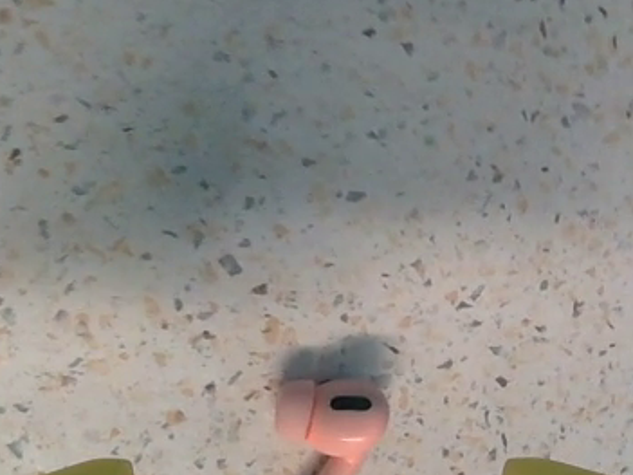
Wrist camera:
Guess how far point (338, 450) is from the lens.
roughly 136mm
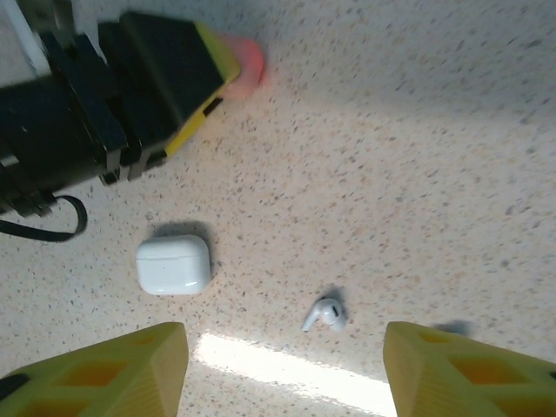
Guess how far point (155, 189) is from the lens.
roughly 275mm
